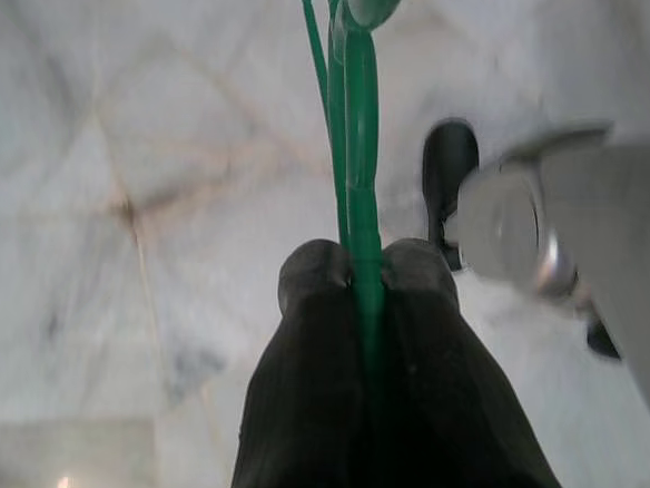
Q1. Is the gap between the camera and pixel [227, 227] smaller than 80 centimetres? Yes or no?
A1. yes

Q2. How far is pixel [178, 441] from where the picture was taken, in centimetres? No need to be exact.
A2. 67 centimetres

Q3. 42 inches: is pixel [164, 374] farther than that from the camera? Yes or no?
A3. no

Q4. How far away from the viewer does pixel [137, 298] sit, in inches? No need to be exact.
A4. 25 inches

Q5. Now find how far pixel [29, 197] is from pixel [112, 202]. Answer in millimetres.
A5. 136 millimetres

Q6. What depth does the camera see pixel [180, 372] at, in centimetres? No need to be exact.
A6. 65 centimetres

